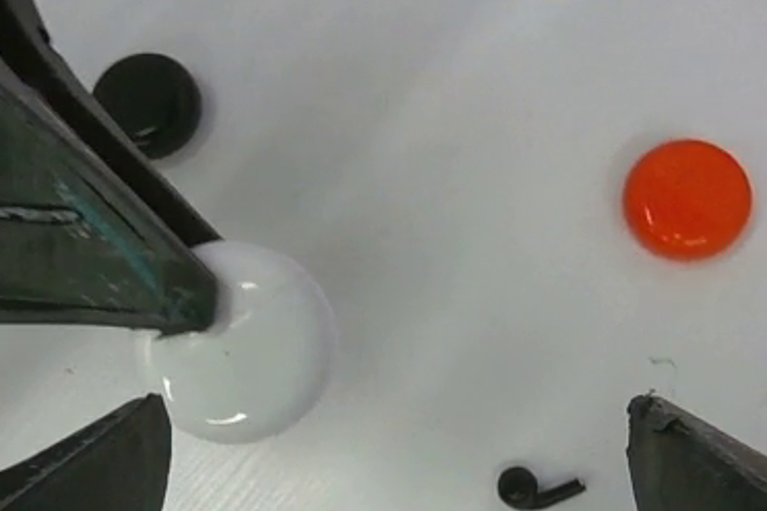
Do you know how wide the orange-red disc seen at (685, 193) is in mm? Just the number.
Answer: 48
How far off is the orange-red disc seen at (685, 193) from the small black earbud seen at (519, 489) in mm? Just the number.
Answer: 130
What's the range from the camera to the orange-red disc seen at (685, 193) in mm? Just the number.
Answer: 310
